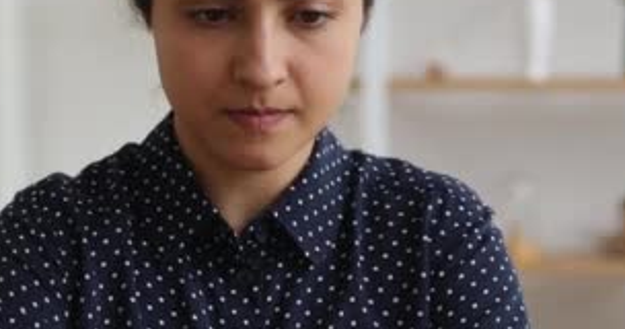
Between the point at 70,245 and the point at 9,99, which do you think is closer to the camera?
the point at 70,245

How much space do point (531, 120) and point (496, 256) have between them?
9.52ft

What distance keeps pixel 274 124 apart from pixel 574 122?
3055 millimetres

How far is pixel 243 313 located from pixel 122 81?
295 cm

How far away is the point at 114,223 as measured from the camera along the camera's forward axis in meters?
1.48

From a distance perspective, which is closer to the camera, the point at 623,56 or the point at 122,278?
the point at 122,278

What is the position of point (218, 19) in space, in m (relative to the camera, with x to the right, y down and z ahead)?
(-0.07, -0.11, 1.34)

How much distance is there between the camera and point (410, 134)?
4395 mm

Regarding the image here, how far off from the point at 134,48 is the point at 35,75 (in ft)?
0.81

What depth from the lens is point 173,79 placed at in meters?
1.37

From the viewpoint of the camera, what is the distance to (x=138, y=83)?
435 cm

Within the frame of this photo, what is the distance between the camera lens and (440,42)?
4.34m

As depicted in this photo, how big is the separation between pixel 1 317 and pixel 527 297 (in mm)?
3133

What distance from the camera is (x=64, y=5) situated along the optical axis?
14.3ft

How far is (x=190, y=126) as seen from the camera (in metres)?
1.41

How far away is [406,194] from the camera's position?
4.97 ft

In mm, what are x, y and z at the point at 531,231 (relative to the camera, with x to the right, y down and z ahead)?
(509, 155, 4304)

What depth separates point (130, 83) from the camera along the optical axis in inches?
172

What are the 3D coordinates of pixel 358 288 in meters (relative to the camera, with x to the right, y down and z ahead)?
(0.04, 0.10, 1.47)

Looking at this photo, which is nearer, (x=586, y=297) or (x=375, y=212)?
(x=375, y=212)

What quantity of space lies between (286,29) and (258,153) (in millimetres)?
106
